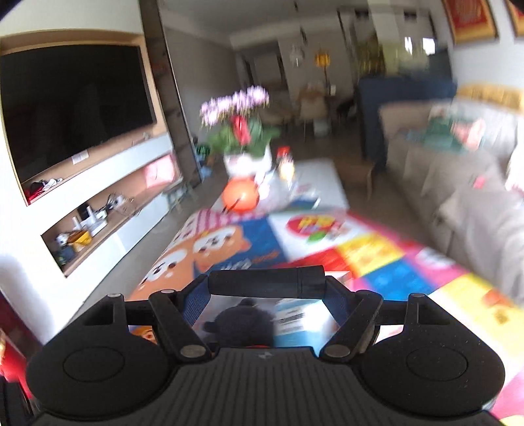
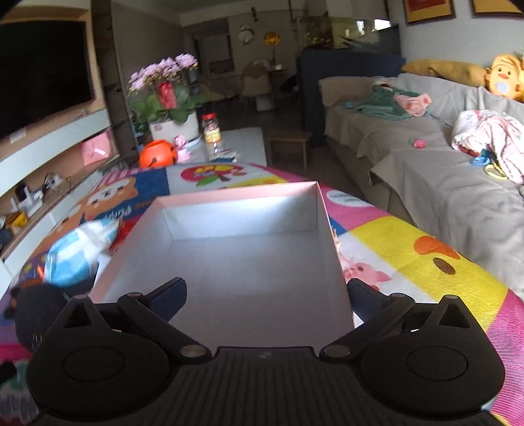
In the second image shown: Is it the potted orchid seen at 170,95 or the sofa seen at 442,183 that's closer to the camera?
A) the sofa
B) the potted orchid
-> A)
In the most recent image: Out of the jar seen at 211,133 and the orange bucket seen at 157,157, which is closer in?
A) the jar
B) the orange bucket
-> B)
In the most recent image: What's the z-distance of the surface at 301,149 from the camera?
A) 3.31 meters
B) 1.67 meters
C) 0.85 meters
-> B)
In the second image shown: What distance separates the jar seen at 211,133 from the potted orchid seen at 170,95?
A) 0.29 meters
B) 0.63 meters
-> A)
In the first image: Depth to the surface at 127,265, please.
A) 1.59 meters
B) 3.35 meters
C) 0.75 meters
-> A)
